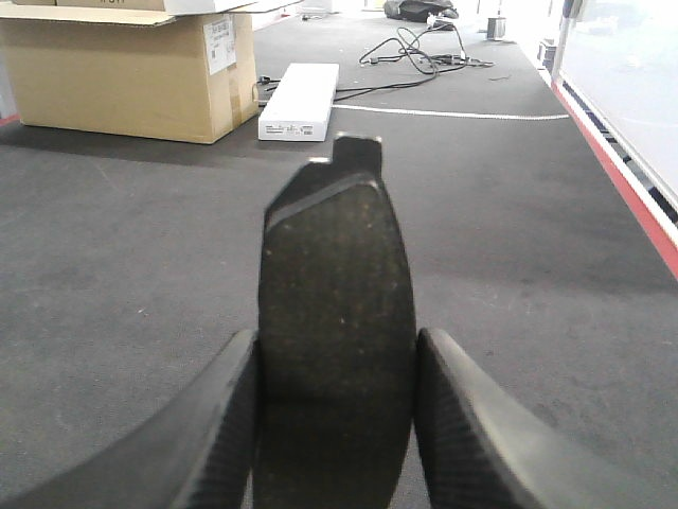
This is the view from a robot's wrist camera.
> The surface at x=268, y=212 to the surface at x=496, y=217, how far? Use centimetres. Digits only.
70.8
> If I'm looking through this camera, how far away is the surface at x=303, y=326? Use centimetres. Digits only.
11.5
> Of the surface at x=496, y=217 and the surface at x=268, y=212, is the latter farther from the camera?
nope
> How far from the camera would you say the surface at x=367, y=71 is? Use centimetres. Digits only.
170.5
> Camera-wise, the surface at x=384, y=455 or the surface at x=257, y=197, which is closer?
surface at x=384, y=455
> please estimate depth for the surface at x=324, y=127
Use centimetres. Digits only.
106.8
> How far is the surface at x=384, y=455 away from the surface at x=303, y=326? Use centimetres. Digits only.
3.6
